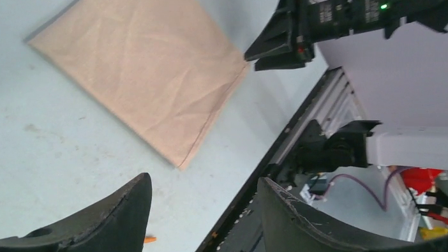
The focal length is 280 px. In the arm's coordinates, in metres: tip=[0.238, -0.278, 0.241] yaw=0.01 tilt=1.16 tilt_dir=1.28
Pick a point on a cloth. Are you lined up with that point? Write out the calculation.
Cloth: pixel (141, 46)
Where the gripper would land, going straight down: (98, 192)
Error right in the picture ≈ 0.043 m
Error up in the picture ≈ 0.207 m
Picture right, in the arm's axes = (cos(yaw), sin(yaw)) = (cos(0.01), sin(0.01)) = (1.000, 0.010)
Picture up, in the arm's axes = (-sin(yaw), cos(yaw)) = (-0.010, 1.000)
Move = error right × picture right + error up × picture up = 0.043 × (1.000, 0.010) + 0.207 × (-0.010, 1.000) = (0.041, 0.207) m
Target = tip + move = (0.238, -0.278) + (0.041, 0.207) = (0.279, -0.071) m
Length of the move = √(0.041² + 0.207²) = 0.211 m
Lined up (within 0.02 m)? 0.211 ≥ 0.02, so no
